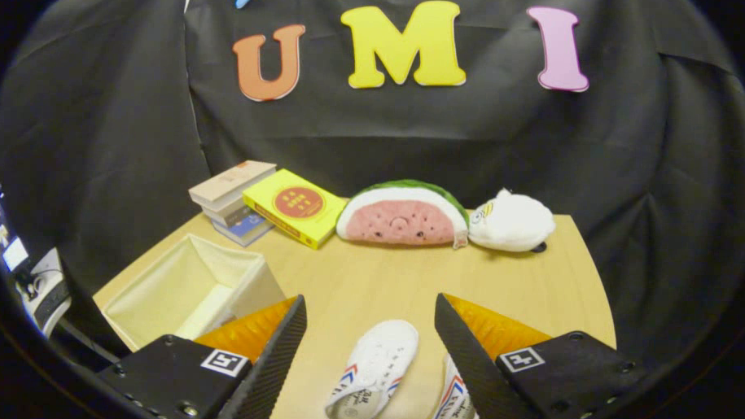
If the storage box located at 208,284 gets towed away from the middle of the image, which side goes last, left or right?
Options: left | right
right
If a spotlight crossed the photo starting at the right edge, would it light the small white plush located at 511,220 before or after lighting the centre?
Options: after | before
before
